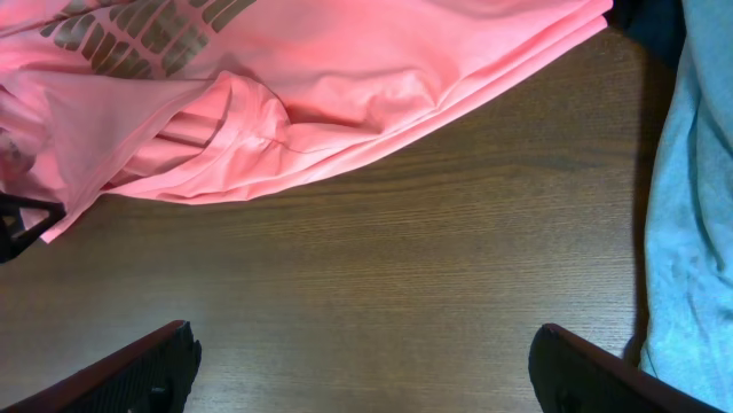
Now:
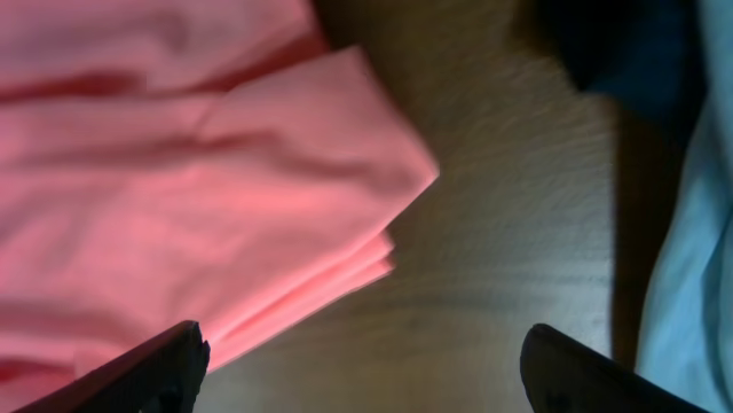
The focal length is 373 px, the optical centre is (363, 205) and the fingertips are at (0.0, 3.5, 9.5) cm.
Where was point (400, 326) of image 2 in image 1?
[506, 176]
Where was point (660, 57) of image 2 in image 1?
[662, 13]
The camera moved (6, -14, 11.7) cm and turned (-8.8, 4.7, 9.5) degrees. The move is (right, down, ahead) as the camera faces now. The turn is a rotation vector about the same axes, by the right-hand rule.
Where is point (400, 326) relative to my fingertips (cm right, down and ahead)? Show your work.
In image 1: (506, 176)
Lens distortion: small
Without the rotation = (506, 176) rotated by (8.8, -4.7, -9.5) degrees = (464, 98)
Shift in y = 98 − 326 = -228 px
Pixels from centre = 98 − 205 = -107 px
Depth = (focal length × move down − pixels from centre × move ahead) / shift = (373 × (-14) − (-107) × 11.7) / (-228) = (-5222 − (-1251.9)) / (-228) = -3970.1 / (-228) = 17.4 cm
Right of the camera = (x − centre x) × depth / focal length = (400 − 363) × 17.4 / 373 = 1.7 cm
Down from the camera = (y − centre y) × depth / focal length = (326 − 205) × 17.4 / 373 = 5.6 cm
From the fingertips = (right, down, depth) − fingertips = (1.7, 5.6, 17.4) − (0.0, 3.5, 9.5) = (1.7, 2.1, 7.9) cm
If I closed now, would that point be between the fingertips? no
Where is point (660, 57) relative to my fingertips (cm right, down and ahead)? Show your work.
In image 1: (662, 13)
Lens distortion: small
Without the rotation = (662, 13) rotated by (8.8, -4.7, -9.5) degrees = (602, -100)
Shift in y = -100 − 57 = -157 px
Pixels from centre = -100 − 205 = -305 px
Depth = (focal length × move down − pixels from centre × move ahead) / shift = (373 × (-14) − (-305) × 11.7) / (-157) = (-5222 − (-3568.5)) / (-157) = -1653.5 / (-157) = 10.5 cm
Right of the camera = (x − centre x) × depth / focal length = (660 − 363) × 10.5 / 373 = 8.4 cm
Down from the camera = (y − centre y) × depth / focal length = (57 − 205) × 10.5 / 373 = -4.2 cm
From the fingertips = (right, down, depth) − fingertips = (8.4, -4.2, 10.5) − (0.0, 3.5, 9.5) = (8.4, -7.7, 1.0) cm
If I closed now, would that point be between the fingertips? no
